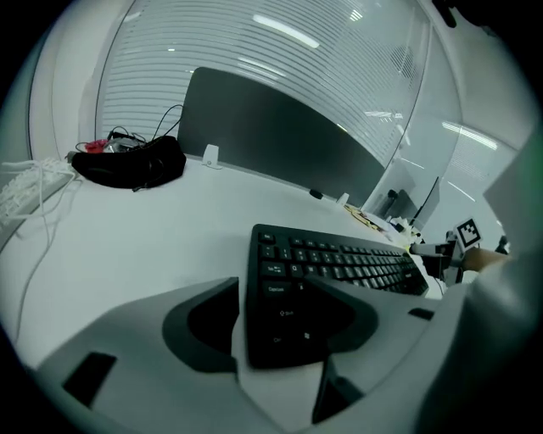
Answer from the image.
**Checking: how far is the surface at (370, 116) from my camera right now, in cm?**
Estimated at 35.0 centimetres.

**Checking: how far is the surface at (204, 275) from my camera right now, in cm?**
Estimated at 10.8 centimetres.

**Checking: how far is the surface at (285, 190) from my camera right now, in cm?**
Estimated at 38.2 centimetres.

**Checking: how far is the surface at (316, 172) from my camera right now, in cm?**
Estimated at 42.6 centimetres.

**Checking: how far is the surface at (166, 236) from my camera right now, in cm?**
Estimated at 12.0 centimetres.

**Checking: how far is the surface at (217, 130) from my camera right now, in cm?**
Estimated at 28.8 centimetres.

